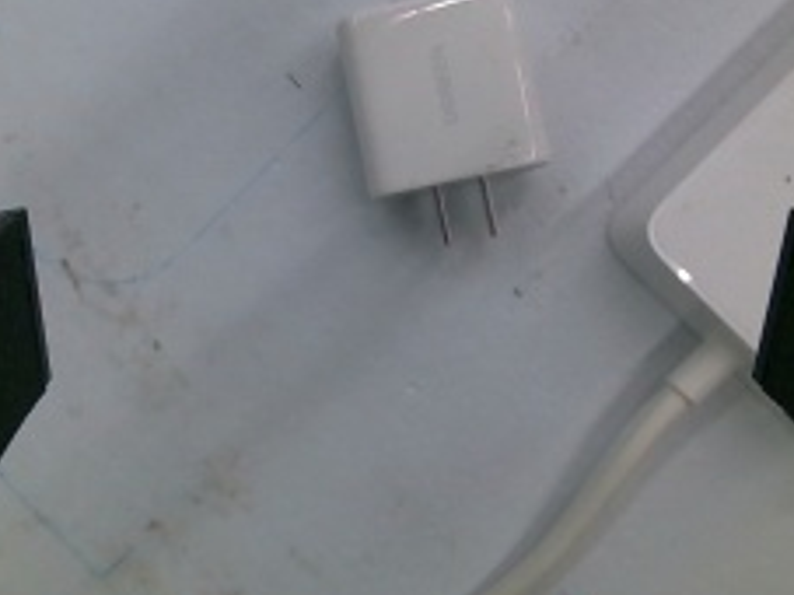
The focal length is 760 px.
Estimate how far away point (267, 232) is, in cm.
22.1
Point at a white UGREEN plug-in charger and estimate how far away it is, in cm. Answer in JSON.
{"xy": [449, 124], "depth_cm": 19.2}
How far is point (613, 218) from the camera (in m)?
0.214
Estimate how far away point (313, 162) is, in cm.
22.1
